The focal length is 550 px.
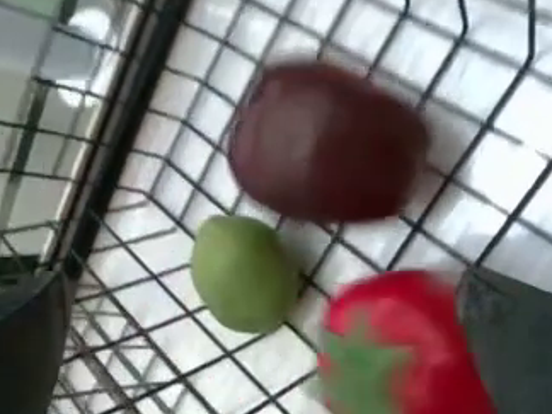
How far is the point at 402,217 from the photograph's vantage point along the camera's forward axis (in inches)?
9.79

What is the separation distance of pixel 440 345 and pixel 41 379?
126 millimetres

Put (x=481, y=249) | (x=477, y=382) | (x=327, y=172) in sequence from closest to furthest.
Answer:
(x=477, y=382), (x=327, y=172), (x=481, y=249)

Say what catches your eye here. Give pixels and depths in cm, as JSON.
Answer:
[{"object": "red tomato", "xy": [409, 375], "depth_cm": 17.8}]

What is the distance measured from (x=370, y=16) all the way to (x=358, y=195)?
9.8 centimetres

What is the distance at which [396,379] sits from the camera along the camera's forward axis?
179 mm

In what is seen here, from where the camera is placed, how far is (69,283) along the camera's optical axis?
35.2cm

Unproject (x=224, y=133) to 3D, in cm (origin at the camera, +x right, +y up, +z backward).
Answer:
(-2.9, 4.0, -30.0)

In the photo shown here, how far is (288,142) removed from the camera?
0.20 metres

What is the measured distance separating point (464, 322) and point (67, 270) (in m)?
0.29

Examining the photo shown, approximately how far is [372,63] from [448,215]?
77 mm

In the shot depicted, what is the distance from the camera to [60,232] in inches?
13.55

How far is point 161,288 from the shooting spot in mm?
322

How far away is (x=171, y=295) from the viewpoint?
0.31 m

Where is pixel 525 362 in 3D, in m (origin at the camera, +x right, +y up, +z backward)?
(0.039, -0.025, -0.092)

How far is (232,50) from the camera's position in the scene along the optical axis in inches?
11.74

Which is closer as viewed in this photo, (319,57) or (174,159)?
(319,57)

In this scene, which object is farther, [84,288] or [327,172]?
[84,288]
